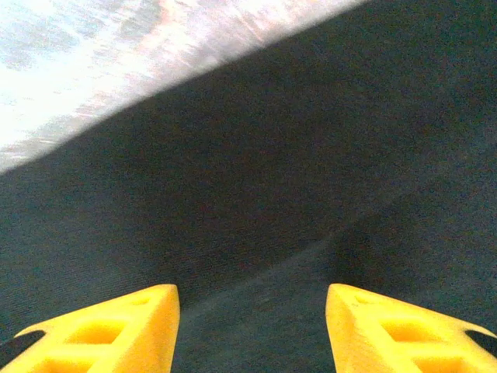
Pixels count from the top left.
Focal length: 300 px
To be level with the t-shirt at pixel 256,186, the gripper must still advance 0.7 inches.
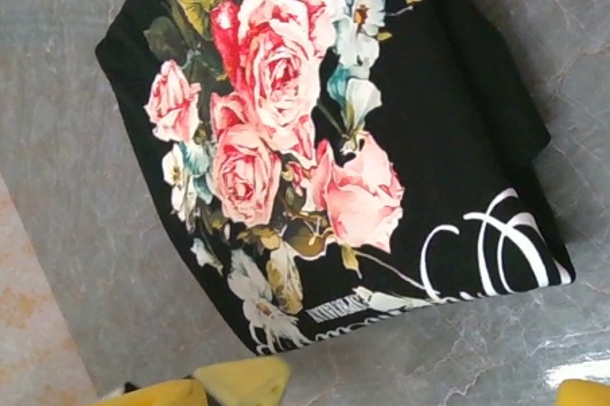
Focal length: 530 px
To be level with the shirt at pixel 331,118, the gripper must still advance 6.3 inches.
